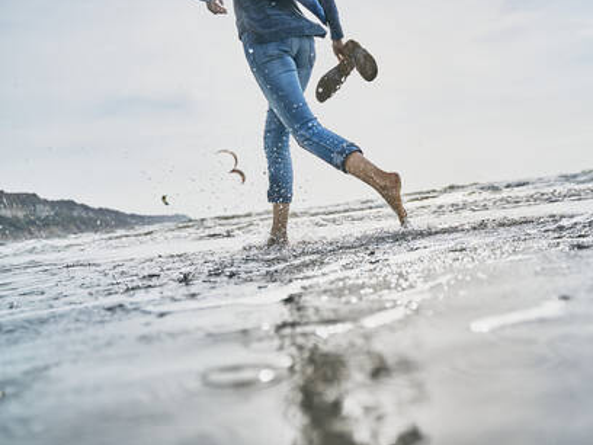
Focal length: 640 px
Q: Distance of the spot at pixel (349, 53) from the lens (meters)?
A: 3.032 m or so.
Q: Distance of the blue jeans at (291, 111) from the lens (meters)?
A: 2.759 m or so.
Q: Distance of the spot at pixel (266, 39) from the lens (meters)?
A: 2.770 m or so.
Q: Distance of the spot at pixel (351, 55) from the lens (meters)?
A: 3.030 m or so.
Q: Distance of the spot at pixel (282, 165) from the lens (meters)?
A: 3.130 m or so.
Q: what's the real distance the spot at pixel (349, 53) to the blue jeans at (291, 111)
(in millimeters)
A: I get 488 mm.
